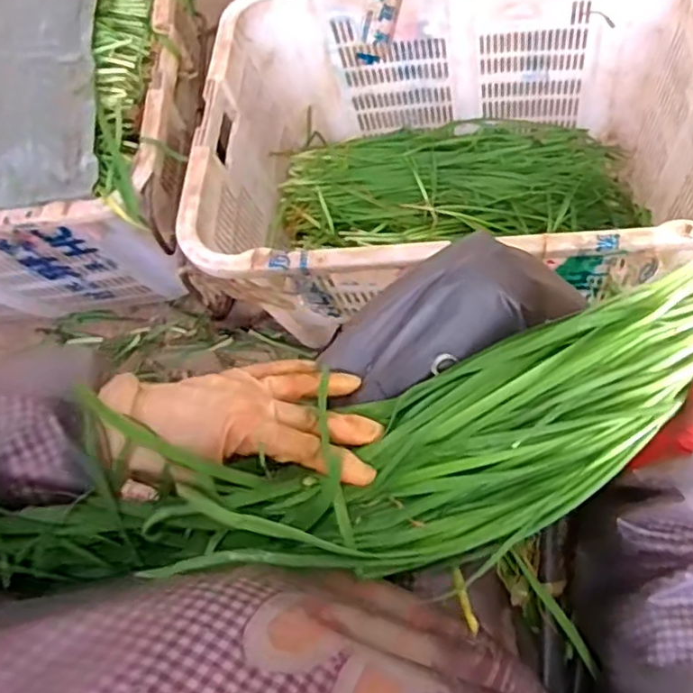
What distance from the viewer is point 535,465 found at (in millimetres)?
417

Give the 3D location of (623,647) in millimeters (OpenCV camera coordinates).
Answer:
(180, 191, 387)

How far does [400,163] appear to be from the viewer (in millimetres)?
1035

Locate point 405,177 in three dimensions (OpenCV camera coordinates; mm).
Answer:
(108, -289, 1022)

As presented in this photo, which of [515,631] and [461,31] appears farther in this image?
[461,31]

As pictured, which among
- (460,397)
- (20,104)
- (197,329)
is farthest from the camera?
(197,329)

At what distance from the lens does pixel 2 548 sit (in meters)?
0.377

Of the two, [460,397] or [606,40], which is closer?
[460,397]

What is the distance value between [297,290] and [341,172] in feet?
1.158

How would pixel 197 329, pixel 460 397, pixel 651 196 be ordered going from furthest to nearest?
1. pixel 197 329
2. pixel 651 196
3. pixel 460 397

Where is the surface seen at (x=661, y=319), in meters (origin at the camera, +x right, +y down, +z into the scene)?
(0.219, -0.019, 0.394)

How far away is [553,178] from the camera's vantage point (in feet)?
3.297

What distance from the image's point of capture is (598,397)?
0.399 meters

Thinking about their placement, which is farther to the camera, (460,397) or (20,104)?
(20,104)

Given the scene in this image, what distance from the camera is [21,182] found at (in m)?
0.830

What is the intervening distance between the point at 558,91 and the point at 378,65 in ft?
1.041

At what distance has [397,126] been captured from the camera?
3.660 feet

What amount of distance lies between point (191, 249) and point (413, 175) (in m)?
0.428

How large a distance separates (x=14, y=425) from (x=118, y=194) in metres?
0.475

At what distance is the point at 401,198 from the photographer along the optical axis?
1008mm

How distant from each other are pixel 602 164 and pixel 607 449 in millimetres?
809

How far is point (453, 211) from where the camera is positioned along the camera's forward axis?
97.7cm

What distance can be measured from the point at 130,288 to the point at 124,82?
34.7cm
